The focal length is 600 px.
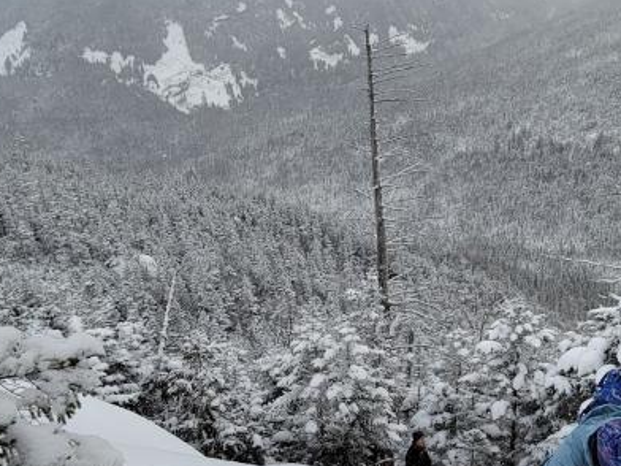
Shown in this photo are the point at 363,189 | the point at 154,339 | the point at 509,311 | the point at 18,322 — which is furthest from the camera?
the point at 154,339

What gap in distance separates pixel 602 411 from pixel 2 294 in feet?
95.9

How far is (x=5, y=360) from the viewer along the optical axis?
2.73m

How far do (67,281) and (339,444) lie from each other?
47053 mm

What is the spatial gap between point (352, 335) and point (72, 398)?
1084 centimetres

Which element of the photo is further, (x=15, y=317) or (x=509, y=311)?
(x=15, y=317)

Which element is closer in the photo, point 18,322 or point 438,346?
point 438,346

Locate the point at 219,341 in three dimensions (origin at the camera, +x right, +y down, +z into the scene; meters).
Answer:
(-3.02, 3.69, 20.32)

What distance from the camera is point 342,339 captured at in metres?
13.5

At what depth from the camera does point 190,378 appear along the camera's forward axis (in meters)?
17.4

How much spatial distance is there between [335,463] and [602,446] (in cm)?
1129

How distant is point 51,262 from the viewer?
77.5 meters

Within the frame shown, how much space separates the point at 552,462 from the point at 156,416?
53.1 feet

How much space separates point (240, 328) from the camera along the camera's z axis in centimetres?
7597

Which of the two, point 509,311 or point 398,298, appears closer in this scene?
point 509,311

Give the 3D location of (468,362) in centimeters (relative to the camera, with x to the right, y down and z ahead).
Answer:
(368, 300, 1351)

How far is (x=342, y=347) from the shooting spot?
43.9 feet

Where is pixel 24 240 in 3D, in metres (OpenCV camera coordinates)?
(-35.60, 1.11, 78.49)

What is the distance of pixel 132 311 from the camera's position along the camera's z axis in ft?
145

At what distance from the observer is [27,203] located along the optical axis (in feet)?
272

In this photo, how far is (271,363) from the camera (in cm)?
1720

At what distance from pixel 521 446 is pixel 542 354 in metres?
2.09

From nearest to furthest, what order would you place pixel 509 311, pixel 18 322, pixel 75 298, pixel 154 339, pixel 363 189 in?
pixel 509 311 < pixel 363 189 < pixel 18 322 < pixel 154 339 < pixel 75 298
